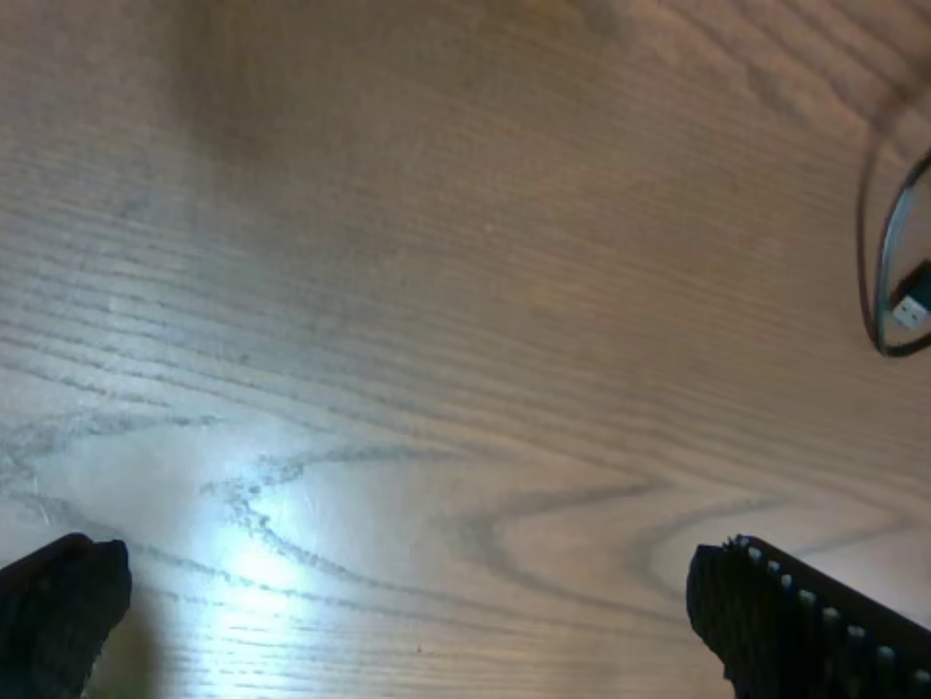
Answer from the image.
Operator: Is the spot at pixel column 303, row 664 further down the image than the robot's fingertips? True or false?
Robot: True
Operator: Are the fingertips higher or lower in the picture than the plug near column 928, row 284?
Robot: Lower
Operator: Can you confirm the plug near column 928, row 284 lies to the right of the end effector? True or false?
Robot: True
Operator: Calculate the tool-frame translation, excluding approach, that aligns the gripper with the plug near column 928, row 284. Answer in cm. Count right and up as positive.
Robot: [26.4, -3.8]
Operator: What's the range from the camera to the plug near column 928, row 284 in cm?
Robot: 32.0
